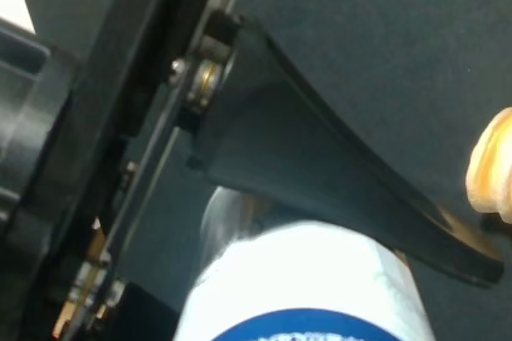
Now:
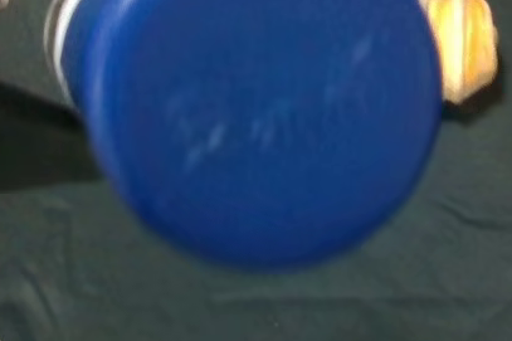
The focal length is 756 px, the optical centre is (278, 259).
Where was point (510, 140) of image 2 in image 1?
out of view
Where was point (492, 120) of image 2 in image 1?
out of view
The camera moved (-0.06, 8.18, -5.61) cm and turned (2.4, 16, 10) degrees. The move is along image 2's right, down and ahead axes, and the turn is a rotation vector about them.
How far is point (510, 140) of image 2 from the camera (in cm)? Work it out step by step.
In image 1: out of view, so can't triangulate
Depth ≈ 43.5 cm
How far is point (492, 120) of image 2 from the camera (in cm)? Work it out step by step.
In image 1: out of view, so can't triangulate
Depth ≈ 44.0 cm
